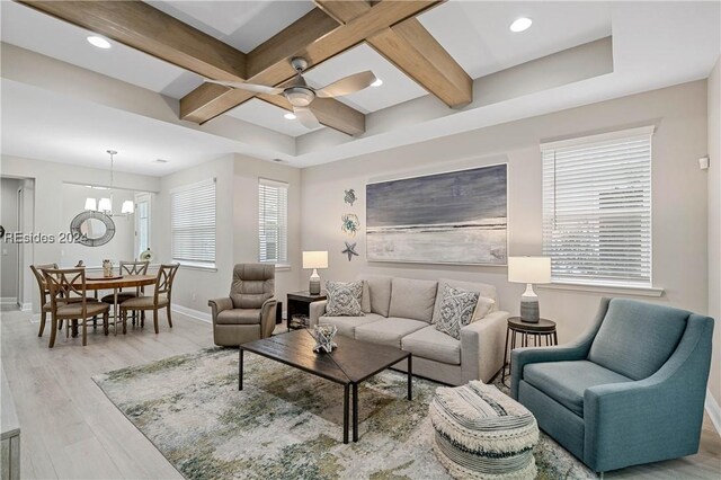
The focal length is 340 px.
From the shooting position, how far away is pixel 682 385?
1.95 metres

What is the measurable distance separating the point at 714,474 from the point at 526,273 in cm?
163

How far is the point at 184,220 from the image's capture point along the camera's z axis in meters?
6.24

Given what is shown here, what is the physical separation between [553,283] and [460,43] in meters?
2.47

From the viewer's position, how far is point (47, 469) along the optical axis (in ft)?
6.43

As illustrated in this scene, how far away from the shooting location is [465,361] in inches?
116

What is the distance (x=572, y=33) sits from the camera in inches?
103

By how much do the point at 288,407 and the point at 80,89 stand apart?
3.48 metres

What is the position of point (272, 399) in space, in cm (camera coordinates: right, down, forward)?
(-74, 133, 281)

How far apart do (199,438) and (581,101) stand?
14.0 feet

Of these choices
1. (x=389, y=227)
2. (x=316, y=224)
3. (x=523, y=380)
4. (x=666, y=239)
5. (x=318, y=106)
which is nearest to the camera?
(x=523, y=380)

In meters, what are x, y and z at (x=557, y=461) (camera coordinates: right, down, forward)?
(1.20, 1.35, 2.05)

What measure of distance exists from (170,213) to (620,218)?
7014 millimetres

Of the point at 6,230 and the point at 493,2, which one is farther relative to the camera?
the point at 6,230

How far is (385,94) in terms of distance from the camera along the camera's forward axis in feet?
12.2

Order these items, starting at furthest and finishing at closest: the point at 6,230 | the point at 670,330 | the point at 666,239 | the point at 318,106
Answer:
1. the point at 6,230
2. the point at 318,106
3. the point at 666,239
4. the point at 670,330

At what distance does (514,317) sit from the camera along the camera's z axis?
343 centimetres

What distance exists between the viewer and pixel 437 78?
2.91 metres

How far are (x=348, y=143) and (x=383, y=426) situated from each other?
3.42 meters

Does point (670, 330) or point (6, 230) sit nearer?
point (670, 330)

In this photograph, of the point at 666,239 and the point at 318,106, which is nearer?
the point at 666,239

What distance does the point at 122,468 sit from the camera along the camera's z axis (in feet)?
6.50

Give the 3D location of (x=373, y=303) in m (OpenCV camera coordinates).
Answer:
(0.17, 0.82, 4.34)
